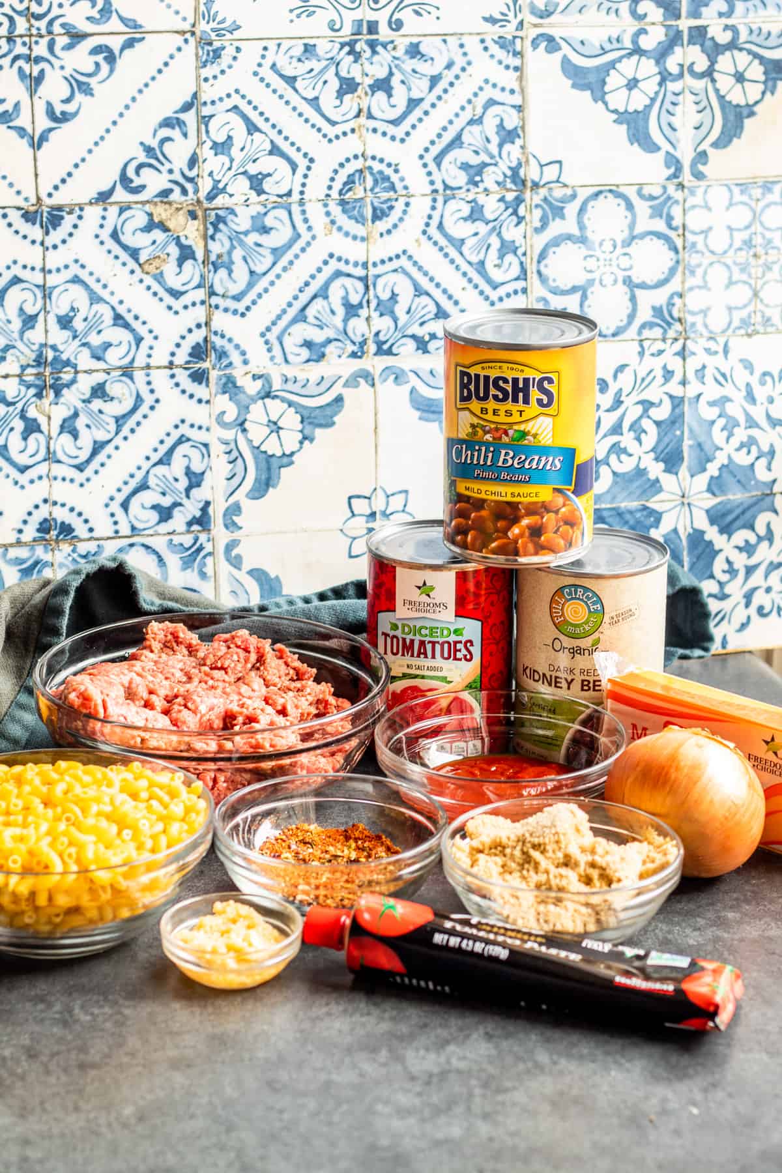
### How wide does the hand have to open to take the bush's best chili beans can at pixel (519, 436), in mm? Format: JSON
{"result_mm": 68}

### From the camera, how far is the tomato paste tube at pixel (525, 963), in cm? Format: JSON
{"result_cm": 80.2}

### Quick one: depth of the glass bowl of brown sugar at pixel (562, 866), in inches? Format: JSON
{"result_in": 33.2}

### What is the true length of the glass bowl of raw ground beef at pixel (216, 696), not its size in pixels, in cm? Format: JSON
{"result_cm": 16.8}

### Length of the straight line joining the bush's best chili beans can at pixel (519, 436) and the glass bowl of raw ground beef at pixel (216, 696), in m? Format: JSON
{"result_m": 0.194}

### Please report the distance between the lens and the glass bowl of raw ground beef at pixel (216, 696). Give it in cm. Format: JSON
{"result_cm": 95.9}

